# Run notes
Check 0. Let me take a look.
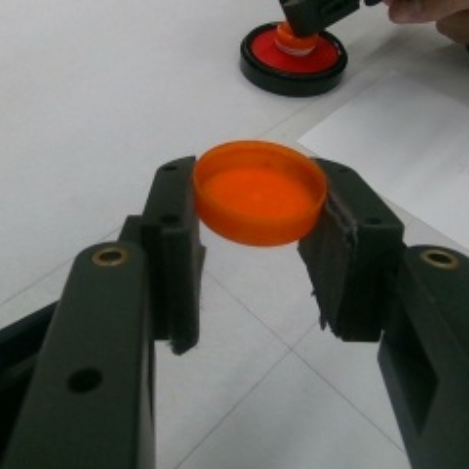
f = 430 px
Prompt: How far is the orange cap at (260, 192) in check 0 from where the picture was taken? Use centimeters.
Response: 10.7 cm

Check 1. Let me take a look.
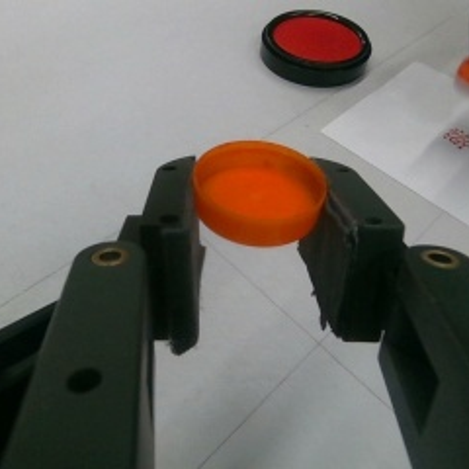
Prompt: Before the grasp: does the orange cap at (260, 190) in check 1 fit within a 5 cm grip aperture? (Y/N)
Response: Y

